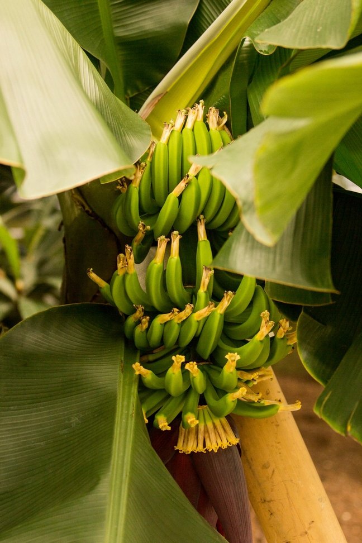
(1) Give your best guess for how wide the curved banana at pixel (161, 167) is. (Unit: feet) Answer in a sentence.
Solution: From the image, the width of the curved banana at pixel (161, 167) is estimated at 0.1 feet.
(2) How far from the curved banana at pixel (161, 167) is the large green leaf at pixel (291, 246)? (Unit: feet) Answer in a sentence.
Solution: The segment joining the large green leaf at pixel (291, 246) and the curved banana at pixel (161, 167) has a length of 1.3 feet.
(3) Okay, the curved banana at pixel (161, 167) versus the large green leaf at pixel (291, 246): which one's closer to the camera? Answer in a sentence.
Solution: Of the large green leaf at pixel (291, 246) and the curved banana at pixel (161, 167), the one nearer the lens is the large green leaf.
